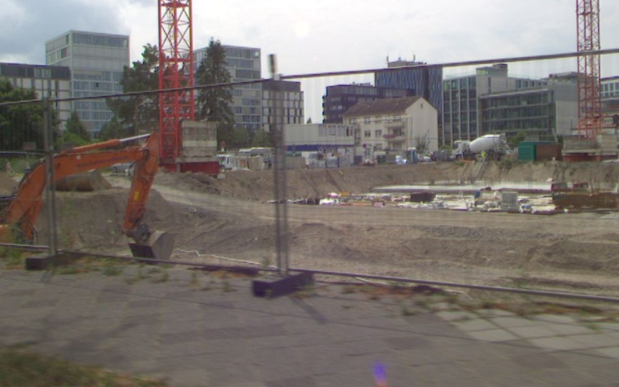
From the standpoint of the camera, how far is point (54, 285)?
23.5 ft

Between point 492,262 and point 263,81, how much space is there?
2188cm

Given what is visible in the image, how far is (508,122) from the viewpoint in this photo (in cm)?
541

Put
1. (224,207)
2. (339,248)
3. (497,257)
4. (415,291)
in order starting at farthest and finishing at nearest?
1. (224,207)
2. (339,248)
3. (497,257)
4. (415,291)

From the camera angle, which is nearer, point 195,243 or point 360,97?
point 360,97

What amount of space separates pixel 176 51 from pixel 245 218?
24527 mm

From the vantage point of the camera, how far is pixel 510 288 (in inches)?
923

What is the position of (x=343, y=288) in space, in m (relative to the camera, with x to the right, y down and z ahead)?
(1.18, 3.06, 23.08)

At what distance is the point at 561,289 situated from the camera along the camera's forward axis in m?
23.0

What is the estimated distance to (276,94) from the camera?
6530 mm

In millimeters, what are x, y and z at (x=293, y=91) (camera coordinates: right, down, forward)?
(-144, -914, 6322)

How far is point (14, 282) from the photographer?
7.42 m

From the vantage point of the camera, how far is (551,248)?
1023 inches

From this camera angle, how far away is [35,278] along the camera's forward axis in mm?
7591

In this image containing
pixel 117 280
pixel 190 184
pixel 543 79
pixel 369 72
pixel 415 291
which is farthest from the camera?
pixel 190 184

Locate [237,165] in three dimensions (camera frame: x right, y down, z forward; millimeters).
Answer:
(-6957, -2658, 67080)

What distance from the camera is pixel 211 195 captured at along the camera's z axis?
4491cm

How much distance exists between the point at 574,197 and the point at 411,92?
49122mm

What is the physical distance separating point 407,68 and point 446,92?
41 cm

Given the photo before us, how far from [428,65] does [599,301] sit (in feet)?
61.7

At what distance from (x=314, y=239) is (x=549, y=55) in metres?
26.4

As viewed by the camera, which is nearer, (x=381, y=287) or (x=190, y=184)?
(x=381, y=287)

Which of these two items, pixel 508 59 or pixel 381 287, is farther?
pixel 381 287
